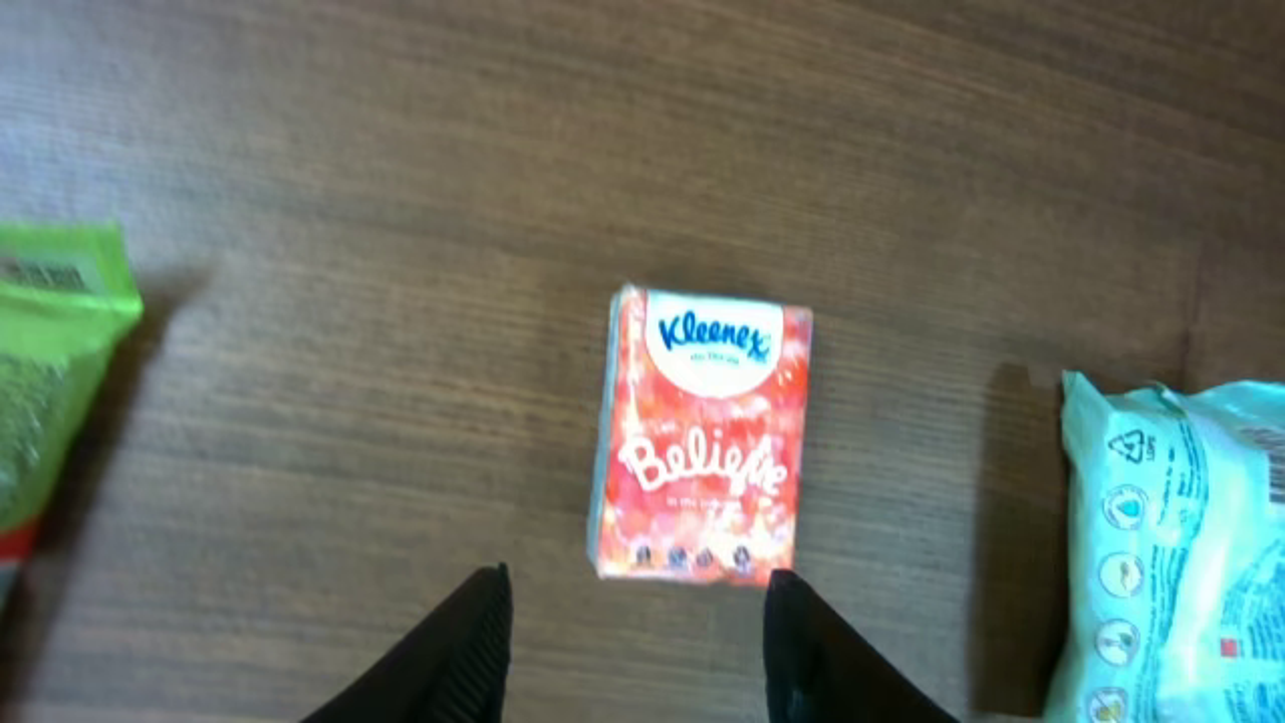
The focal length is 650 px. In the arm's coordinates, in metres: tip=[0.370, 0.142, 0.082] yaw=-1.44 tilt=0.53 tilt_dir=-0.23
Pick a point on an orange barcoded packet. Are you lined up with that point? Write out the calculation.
Orange barcoded packet: pixel (693, 511)
Going straight down, the gripper lands at: (570, 501)
Gap right in the picture ≈ 0.026 m
Gap up in the picture ≈ 0.002 m
Picture right, in the arm's axes = (cos(yaw), sin(yaw)) = (cos(-1.44), sin(-1.44)) = (0.130, -0.991)
Picture up, in the arm's axes = (-sin(yaw), cos(yaw)) = (0.991, 0.130)
Move = gap right * picture right + gap up * picture up = 0.026 * (0.130, -0.991) + 0.002 * (0.991, 0.130) = (0.005, -0.026) m
Goal = tip + move = (0.370, 0.142) + (0.005, -0.026) = (0.375, 0.116) m
Length of the move = sqrt(0.005^2 + (-0.026)^2) = 0.026 m
Lined up (within 0.02 m)? 0.026 >= 0.02, so no
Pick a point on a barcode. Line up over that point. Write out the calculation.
Barcode: pixel (1269, 438)
Going straight down, the gripper lands at: (570, 501)
Gap right in the picture ≈ 0.208 m
Gap up in the picture ≈ 0.018 m
Picture right, in the arm's axes = (cos(yaw), sin(yaw)) = (cos(-1.44), sin(-1.44)) = (0.130, -0.991)
Picture up, in the arm's axes = (-sin(yaw), cos(yaw)) = (0.991, 0.130)
Move = gap right * picture right + gap up * picture up = 0.208 * (0.130, -0.991) + 0.018 * (0.991, 0.130) = (0.045, -0.204) m
Goal = tip + move = (0.370, 0.142) + (0.045, -0.204) = (0.415, -0.062) m
Length of the move = sqrt(0.045^2 + (-0.204)^2) = 0.209 m
Already lined up (within 0.02 m)? 0.209 >= 0.02, so no
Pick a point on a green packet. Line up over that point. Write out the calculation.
Green packet: pixel (69, 292)
Going straight down, the gripper lands at: (570, 501)
Gap right in the picture ≈ -0.122 m
Gap up in the picture ≈ 0.052 m
Picture right, in the arm's axes = (cos(yaw), sin(yaw)) = (cos(-1.44), sin(-1.44)) = (0.130, -0.991)
Picture up, in the arm's axes = (-sin(yaw), cos(yaw)) = (0.991, 0.130)
Move = gap right * picture right + gap up * picture up = -0.122 * (0.130, -0.991) + 0.052 * (0.991, 0.130) = (0.036, 0.128) m
Goal = tip + move = (0.370, 0.142) + (0.036, 0.128) = (0.406, 0.270) m
Length of the move = sqrt(0.036^2 + 0.128^2) = 0.133 m
Already lined up (within 0.02 m)? 0.133 >= 0.02, so no
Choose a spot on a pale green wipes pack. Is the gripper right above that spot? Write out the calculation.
Pale green wipes pack: pixel (1175, 641)
Going straight down, the gripper lands at: (570, 501)
Gap right in the picture ≈ 0.170 m
Gap up in the picture ≈ -0.040 m
Picture right, in the arm's axes = (cos(yaw), sin(yaw)) = (cos(-1.44), sin(-1.44)) = (0.130, -0.991)
Picture up, in the arm's axes = (-sin(yaw), cos(yaw)) = (0.991, 0.130)
Move = gap right * picture right + gap up * picture up = 0.170 * (0.130, -0.991) + (-0.040) * (0.991, 0.130) = (-0.018, -0.174) m
Goal = tip + move = (0.370, 0.142) + (-0.018, -0.174) = (0.352, -0.032) m
Length of the move = sqrt((-0.018)^2 + (-0.174)^2) = 0.175 m
Lined up (within 0.02 m)? 0.175 >= 0.02, so no
